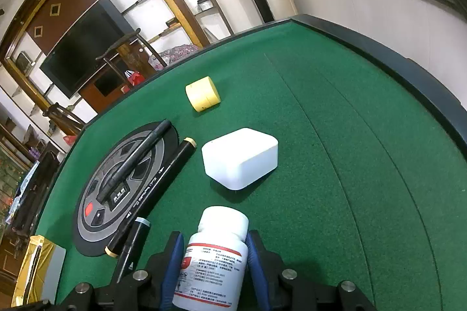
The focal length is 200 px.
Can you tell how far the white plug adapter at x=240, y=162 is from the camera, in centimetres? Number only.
12.5
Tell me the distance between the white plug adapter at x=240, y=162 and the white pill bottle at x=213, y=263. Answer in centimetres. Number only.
6.4
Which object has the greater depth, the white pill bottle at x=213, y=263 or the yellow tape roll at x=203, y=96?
yellow tape roll
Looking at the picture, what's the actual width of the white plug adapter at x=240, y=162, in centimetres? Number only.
4.0
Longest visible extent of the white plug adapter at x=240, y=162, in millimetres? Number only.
57
